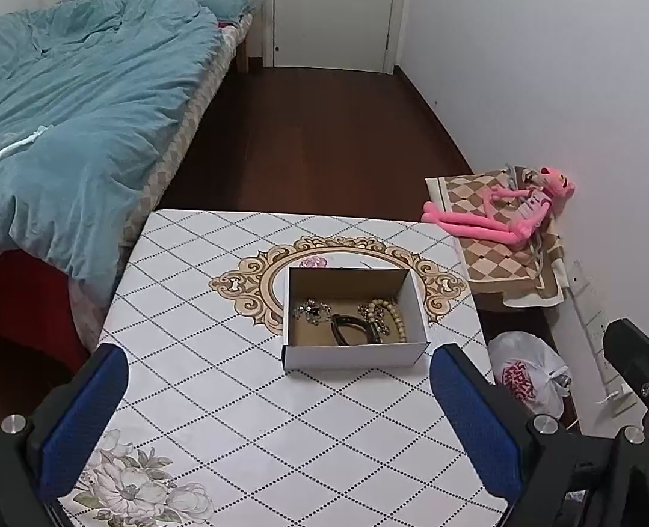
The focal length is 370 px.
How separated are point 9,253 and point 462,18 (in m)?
1.89

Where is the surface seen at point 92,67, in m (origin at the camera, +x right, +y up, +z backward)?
(-0.722, 0.620, -0.877)

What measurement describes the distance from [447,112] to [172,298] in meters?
1.69

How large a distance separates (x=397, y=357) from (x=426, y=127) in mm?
1780

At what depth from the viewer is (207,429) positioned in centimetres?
40.7

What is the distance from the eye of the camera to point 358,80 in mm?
2306

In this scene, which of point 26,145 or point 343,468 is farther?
point 26,145

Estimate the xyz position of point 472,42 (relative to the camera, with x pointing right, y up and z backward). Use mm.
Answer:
(697, 957, -1342)

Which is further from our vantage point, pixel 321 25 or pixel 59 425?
pixel 321 25

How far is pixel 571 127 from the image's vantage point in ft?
2.82

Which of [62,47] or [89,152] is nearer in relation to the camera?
[89,152]

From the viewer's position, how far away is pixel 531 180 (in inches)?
41.45

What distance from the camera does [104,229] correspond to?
1.627ft

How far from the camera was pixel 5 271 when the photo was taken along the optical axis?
1.603ft

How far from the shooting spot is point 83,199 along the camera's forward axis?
0.47 m

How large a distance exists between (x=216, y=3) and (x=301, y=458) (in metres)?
2.05

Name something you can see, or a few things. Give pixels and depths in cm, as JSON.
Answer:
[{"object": "jewelry", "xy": [351, 320], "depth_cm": 52.4}, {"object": "table", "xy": [262, 443], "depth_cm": 40.7}, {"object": "cardboard box", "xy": [355, 354], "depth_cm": 45.2}]

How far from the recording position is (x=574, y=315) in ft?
2.92
